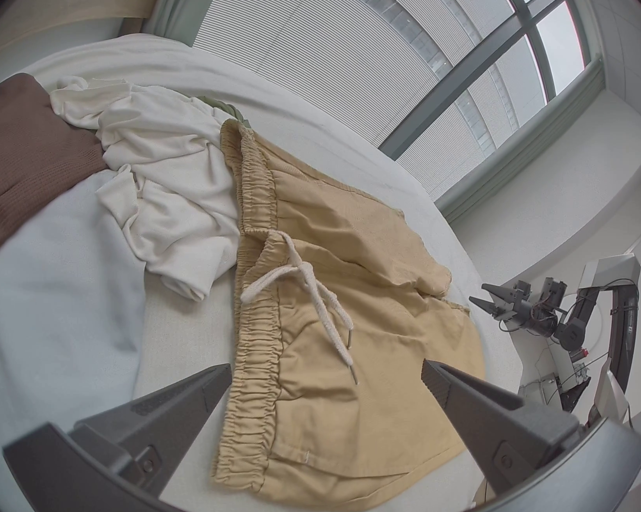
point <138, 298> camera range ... 95 mm
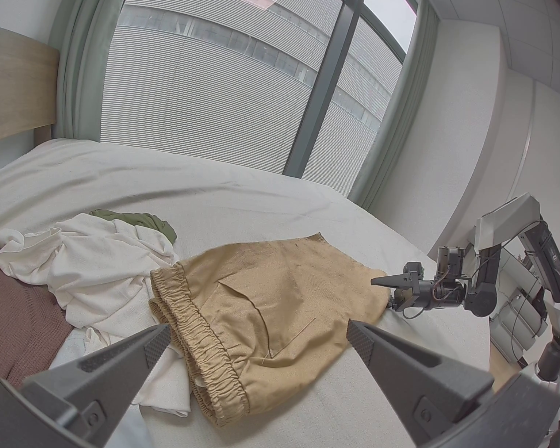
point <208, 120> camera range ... 1021 mm
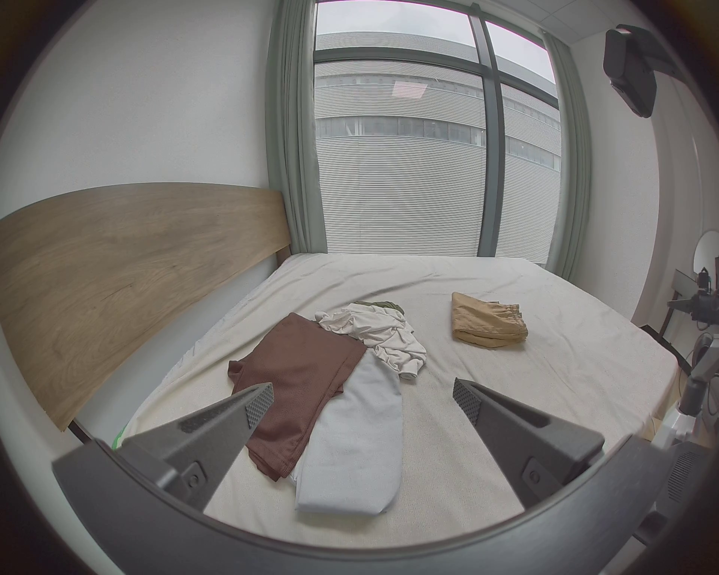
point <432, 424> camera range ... 301 mm
